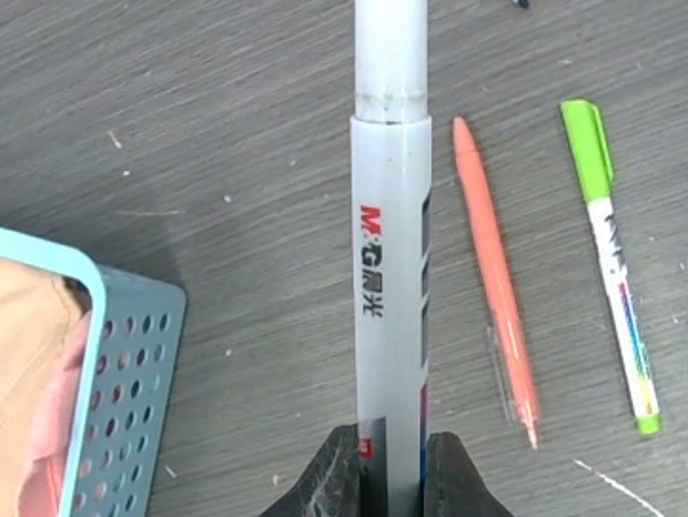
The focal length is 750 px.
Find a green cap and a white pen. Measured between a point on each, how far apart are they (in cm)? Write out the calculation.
Green cap: pixel (580, 114), depth: about 30.3 cm
White pen: pixel (390, 124), depth: about 9.4 cm
Difference in the image plane: about 10.3 cm
Depth difference = 30.3 - 9.4 = 20.9 cm
Total distance = sqrt(difference in the image plane^2 + depth difference^2) = sqrt(10.3^2 + 20.9^2) = 23.3 cm
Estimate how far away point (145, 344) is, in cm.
32.7
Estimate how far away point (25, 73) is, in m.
0.372
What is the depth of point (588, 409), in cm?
32.3
